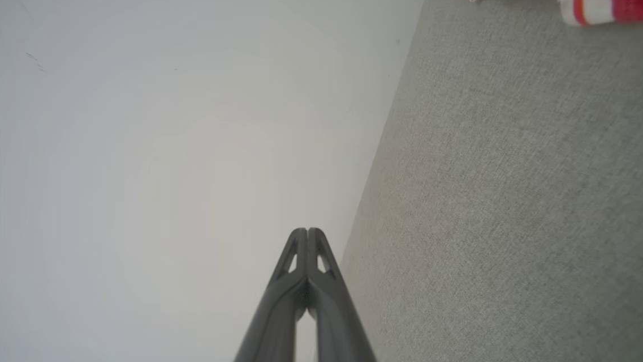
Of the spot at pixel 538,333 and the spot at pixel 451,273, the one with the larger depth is the spot at pixel 451,273.
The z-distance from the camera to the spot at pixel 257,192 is 66.6 cm.
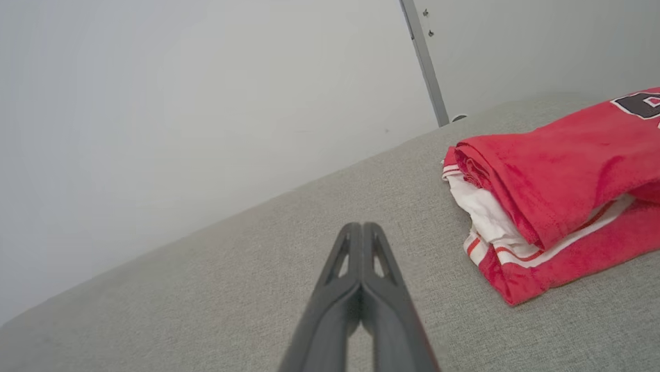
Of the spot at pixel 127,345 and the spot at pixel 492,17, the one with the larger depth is the spot at pixel 492,17.
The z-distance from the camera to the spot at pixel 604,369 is 16.6 cm.
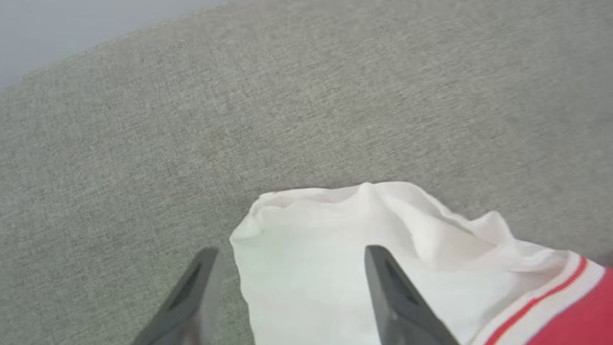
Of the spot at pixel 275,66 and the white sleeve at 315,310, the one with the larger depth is the spot at pixel 275,66.
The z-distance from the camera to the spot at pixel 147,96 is 20.7 cm.
